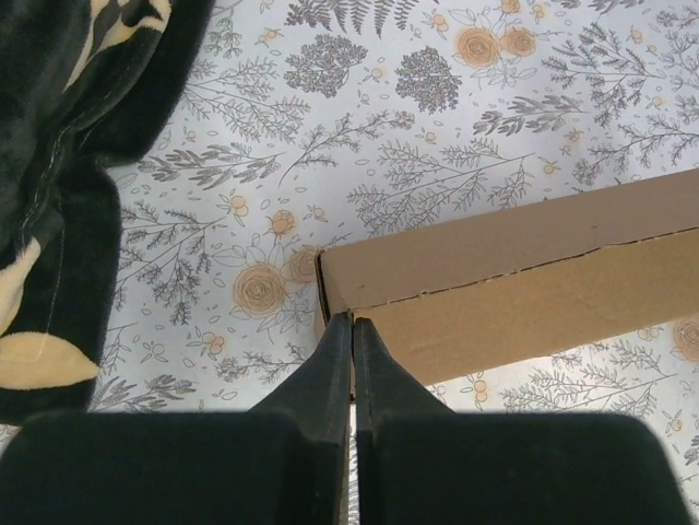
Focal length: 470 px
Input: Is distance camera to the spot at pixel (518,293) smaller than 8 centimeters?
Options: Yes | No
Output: No
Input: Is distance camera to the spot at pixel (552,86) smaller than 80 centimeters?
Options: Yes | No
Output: Yes
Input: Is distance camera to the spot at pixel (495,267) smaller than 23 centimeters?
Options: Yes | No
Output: Yes
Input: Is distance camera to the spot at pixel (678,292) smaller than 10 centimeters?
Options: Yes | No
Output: No
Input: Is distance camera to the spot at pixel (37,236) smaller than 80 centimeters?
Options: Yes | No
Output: Yes
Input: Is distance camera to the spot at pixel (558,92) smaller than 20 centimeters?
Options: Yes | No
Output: No
